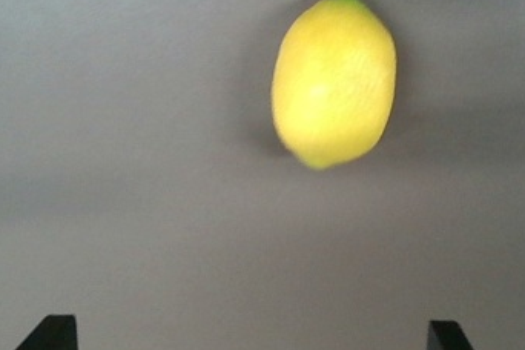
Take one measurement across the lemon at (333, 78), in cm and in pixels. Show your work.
Real span ≈ 6.0 cm
Edge pixels: (274, 78), (393, 78)
Apparent span = 393 - 274 = 119 px
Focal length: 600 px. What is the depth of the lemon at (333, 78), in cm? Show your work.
Distance from the camera = focal length × real span / apparent span = 600 × 6.0 / 119 = 30.3 cm
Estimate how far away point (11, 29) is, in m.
0.333
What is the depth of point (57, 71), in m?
0.339
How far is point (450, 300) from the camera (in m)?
0.373
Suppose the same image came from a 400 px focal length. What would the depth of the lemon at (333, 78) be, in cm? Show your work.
Distance from the camera = focal length × real span / apparent span = 400 × 6.0 / 119 = 20.2 cm
